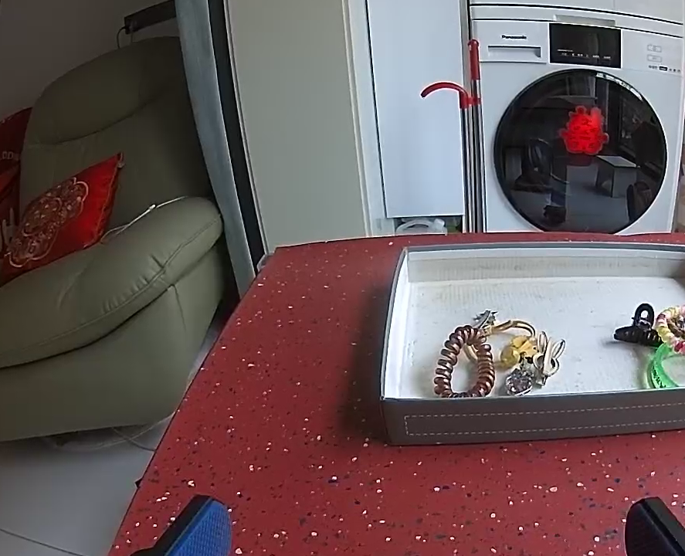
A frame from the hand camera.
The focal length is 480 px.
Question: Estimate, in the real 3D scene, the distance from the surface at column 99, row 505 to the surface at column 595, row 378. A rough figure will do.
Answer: around 111 centimetres

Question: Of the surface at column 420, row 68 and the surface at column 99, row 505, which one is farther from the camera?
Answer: the surface at column 420, row 68

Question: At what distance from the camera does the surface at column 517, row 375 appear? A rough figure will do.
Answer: around 29 centimetres

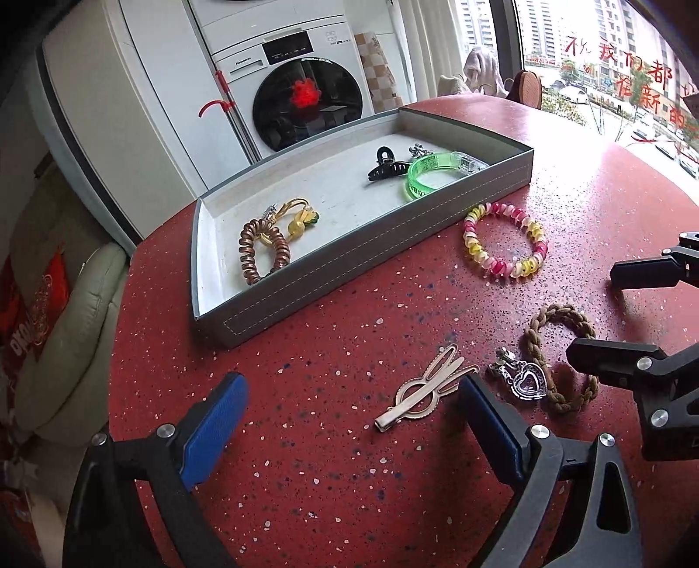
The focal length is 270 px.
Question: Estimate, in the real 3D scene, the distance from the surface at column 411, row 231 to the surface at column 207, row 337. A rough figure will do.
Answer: around 16 centimetres

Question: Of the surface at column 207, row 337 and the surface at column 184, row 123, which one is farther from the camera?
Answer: the surface at column 184, row 123

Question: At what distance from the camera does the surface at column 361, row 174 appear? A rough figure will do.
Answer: around 25 centimetres

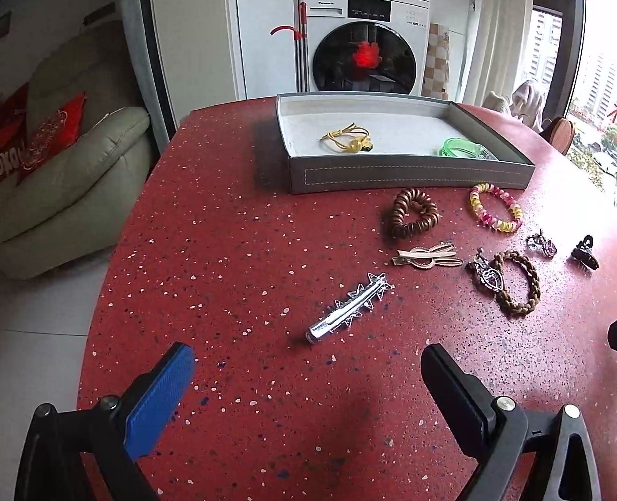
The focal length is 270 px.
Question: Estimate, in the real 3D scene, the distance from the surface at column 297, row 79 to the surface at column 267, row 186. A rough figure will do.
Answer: around 90 centimetres

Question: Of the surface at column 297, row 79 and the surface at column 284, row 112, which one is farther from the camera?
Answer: the surface at column 297, row 79

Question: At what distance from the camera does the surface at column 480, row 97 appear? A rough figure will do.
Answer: around 95 centimetres

